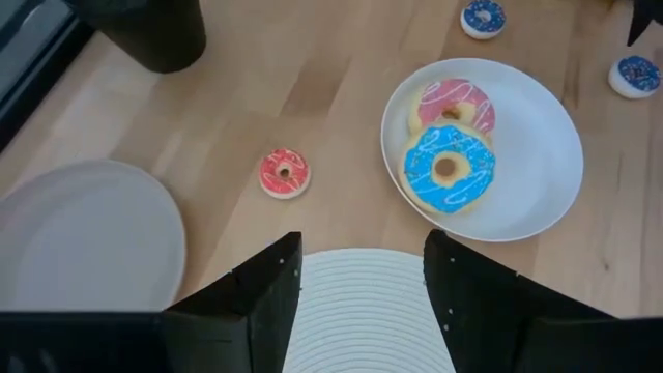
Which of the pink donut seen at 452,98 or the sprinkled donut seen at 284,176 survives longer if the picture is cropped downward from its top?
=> The sprinkled donut
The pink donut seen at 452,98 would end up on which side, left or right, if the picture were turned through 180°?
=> Left
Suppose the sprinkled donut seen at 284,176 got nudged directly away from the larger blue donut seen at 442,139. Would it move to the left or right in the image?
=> Left
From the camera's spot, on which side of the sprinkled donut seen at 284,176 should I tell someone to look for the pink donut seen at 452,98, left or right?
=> Right
